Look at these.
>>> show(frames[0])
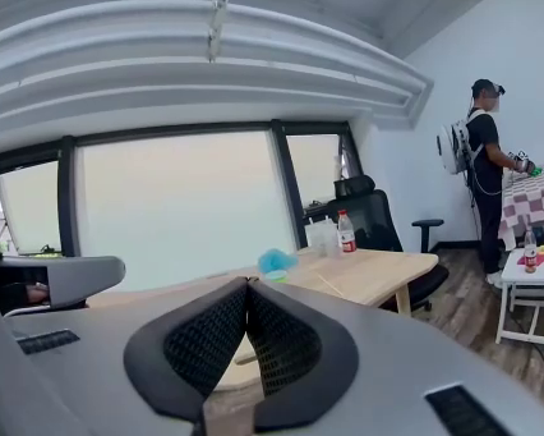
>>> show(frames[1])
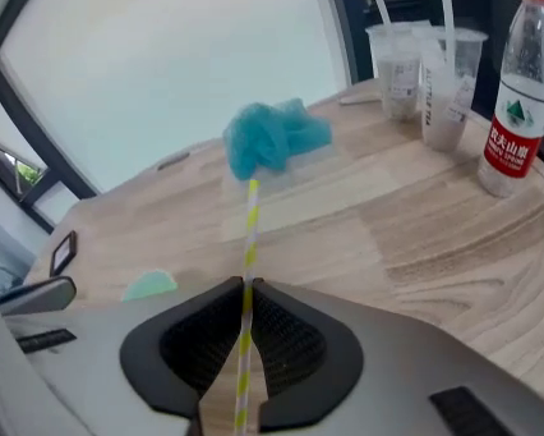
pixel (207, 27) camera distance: 0.5 metres
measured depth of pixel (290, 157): 0.3 metres
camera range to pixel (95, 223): 0.4 metres
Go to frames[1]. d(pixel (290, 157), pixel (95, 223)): 0.6 metres
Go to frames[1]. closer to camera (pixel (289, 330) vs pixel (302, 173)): pixel (289, 330)
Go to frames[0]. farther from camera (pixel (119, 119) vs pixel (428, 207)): pixel (428, 207)
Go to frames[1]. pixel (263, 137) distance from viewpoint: 0.3 metres
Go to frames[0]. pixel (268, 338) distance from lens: 0.1 metres
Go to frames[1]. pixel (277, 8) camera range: 0.4 metres
